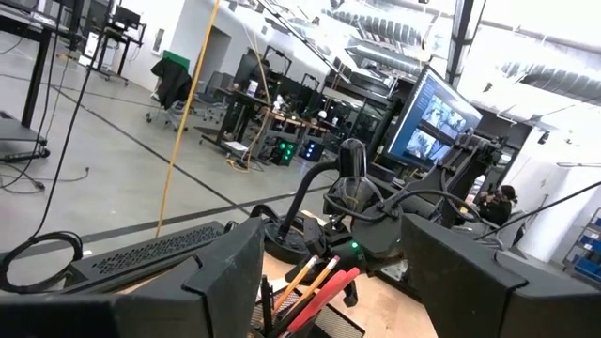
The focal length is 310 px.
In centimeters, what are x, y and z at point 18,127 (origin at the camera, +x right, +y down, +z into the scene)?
(-218.7, -34.4, 231.3)

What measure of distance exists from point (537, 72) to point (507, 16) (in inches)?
28.47

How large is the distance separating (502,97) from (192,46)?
16.231 feet

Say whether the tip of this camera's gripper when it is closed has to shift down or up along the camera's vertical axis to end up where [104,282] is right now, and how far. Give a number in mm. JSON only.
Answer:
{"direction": "down", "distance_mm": 121}

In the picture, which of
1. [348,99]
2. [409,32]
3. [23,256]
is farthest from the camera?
[348,99]

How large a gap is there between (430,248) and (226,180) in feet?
11.228

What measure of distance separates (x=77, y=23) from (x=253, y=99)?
2.357 meters

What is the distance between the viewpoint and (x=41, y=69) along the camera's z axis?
2251mm

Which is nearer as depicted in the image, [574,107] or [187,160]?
[187,160]

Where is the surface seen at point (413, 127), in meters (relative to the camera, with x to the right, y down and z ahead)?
(0.488, -0.198, 1.339)

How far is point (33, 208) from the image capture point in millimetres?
1709

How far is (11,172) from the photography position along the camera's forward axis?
1932 mm

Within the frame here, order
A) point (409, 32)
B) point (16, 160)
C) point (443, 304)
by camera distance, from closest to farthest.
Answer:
point (443, 304), point (16, 160), point (409, 32)

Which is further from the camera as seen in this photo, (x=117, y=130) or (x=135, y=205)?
(x=117, y=130)

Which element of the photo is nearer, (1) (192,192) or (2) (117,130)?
(1) (192,192)

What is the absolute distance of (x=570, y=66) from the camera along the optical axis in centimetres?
323.2

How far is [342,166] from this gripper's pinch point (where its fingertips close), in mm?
501

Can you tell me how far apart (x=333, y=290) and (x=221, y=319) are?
25.4 cm

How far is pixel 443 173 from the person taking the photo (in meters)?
0.505

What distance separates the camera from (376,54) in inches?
190.63

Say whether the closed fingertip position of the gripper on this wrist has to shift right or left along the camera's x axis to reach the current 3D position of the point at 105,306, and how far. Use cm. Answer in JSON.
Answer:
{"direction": "left", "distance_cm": 3.3}

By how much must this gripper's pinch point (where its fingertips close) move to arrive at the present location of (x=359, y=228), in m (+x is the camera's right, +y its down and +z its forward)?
(0.067, 0.059, 0.308)

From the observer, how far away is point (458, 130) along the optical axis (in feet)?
5.213

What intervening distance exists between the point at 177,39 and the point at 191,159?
2.700 metres

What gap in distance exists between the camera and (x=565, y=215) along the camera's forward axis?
4.318 metres

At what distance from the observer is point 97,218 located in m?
1.865

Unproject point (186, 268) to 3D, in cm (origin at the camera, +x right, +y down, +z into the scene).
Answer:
(-2.6, 2.2, 6.8)
